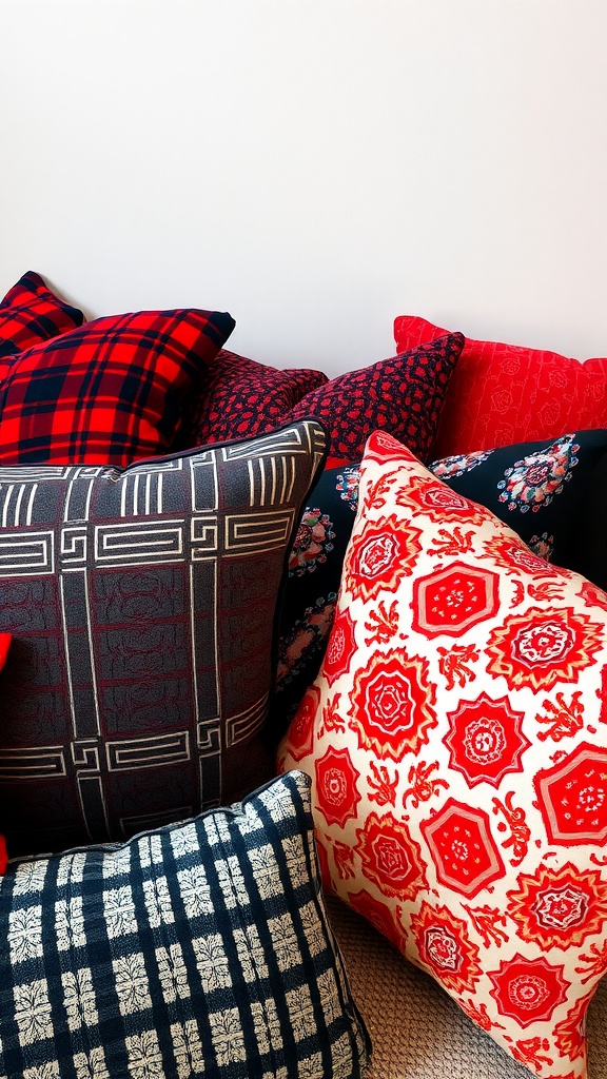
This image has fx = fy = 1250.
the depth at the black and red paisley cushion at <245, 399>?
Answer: 209.7 centimetres
